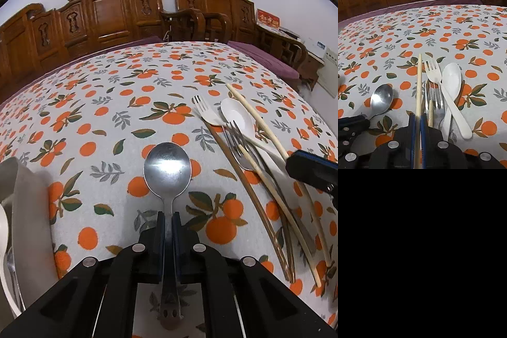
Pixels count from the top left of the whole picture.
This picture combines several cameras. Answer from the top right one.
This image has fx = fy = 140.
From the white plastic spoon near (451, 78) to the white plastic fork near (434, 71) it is 43 mm.
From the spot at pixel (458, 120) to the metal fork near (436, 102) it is 42 mm.
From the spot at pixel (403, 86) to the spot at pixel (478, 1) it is 917 mm.
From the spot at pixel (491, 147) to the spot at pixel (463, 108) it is 67 mm.
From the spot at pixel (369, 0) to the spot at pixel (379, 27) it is 1002 mm.
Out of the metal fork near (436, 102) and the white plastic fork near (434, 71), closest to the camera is the metal fork.
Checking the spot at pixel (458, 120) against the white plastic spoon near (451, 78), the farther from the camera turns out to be the white plastic spoon near (451, 78).
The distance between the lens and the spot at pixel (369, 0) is 1120 mm.
